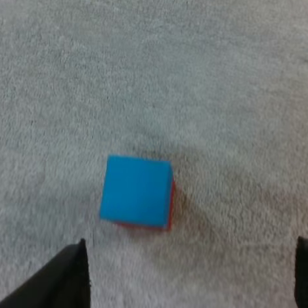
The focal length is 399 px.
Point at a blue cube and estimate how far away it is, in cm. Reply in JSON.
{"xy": [137, 191], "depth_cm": 24.7}
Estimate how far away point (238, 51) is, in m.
0.350
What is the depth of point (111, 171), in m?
0.251
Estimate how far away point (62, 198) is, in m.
0.327
